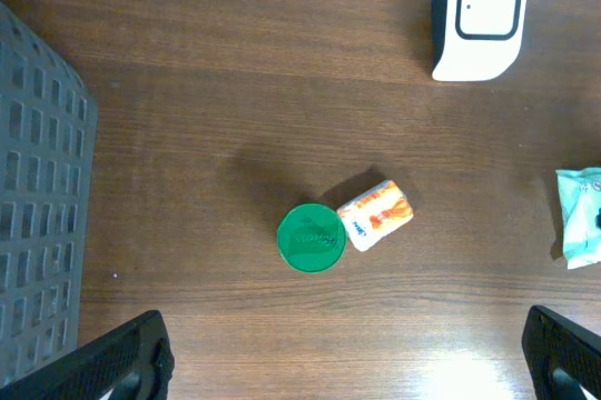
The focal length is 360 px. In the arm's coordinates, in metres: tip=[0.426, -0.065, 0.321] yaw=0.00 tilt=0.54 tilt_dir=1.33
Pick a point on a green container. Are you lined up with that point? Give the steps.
Green container: at (311, 229)
Going straight down, the gripper lands at: (310, 253)
Error right in the image ≈ 0.000 m
Error up in the image ≈ 0.022 m
Image right, in the arm's axes = (cos(yaw), sin(yaw)) = (cos(0.00), sin(0.00)) = (1.000, 0.000)
Image up, in the arm's axes = (-sin(yaw), cos(yaw)) = (0.000, 1.000)
Move = error right × image right + error up × image up = 0.000 × (1.000, 0.000) + 0.022 × (0.000, 1.000) = (0.000, 0.022) m
Target = tip + move = (0.426, -0.065) + (0.000, 0.022) = (0.426, -0.043) m
Length of the move = √(0.000² + 0.022²) = 0.022 m
Lined up (within 0.02 m)? 0.022 ≥ 0.02, so no
